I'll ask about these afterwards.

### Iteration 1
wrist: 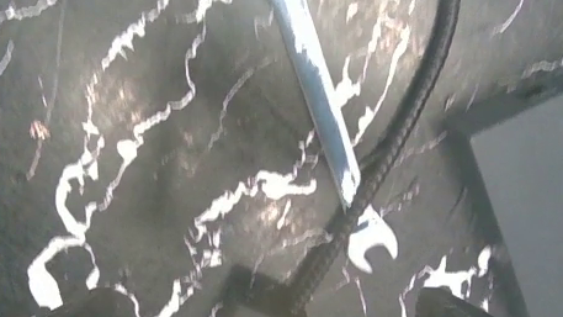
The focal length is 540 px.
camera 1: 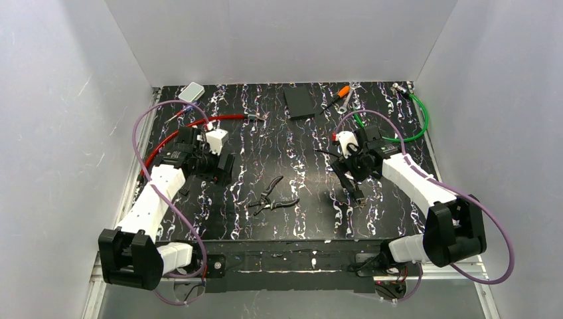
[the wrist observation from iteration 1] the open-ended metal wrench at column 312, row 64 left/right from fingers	1.7 centimetres right.

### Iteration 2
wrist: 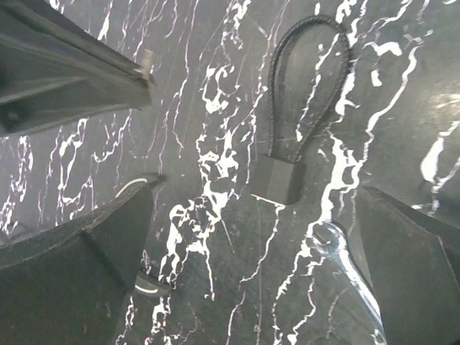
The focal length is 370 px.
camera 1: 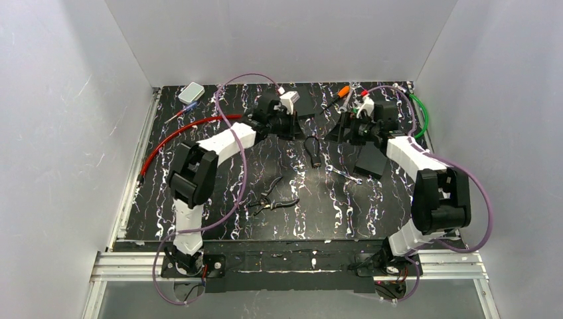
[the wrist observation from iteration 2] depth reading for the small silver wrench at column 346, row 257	25.3 centimetres.
